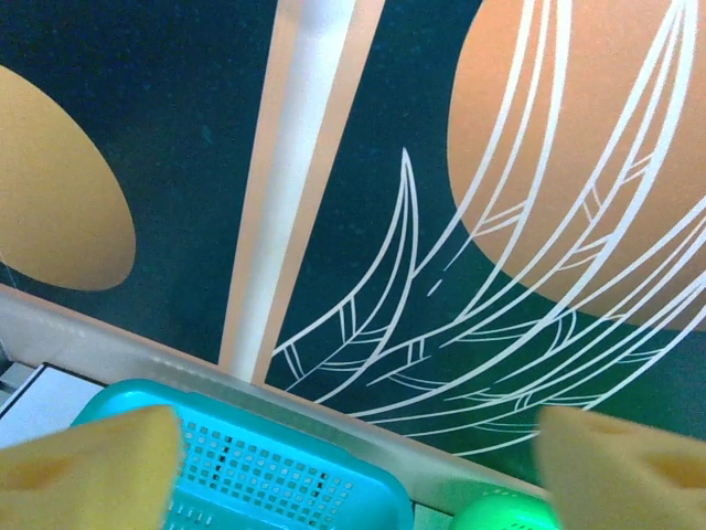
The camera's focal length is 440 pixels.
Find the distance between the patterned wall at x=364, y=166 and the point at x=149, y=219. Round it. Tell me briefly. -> Roughly 15 centimeters.
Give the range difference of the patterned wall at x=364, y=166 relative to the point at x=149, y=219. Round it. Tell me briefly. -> Estimated -6 centimeters.
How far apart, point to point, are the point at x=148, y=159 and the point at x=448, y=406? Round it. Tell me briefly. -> That's roughly 27 centimeters.
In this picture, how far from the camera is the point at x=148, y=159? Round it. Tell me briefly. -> Roughly 24 centimeters from the viewpoint.
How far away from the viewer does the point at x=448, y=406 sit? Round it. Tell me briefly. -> Depth: 33 centimeters.
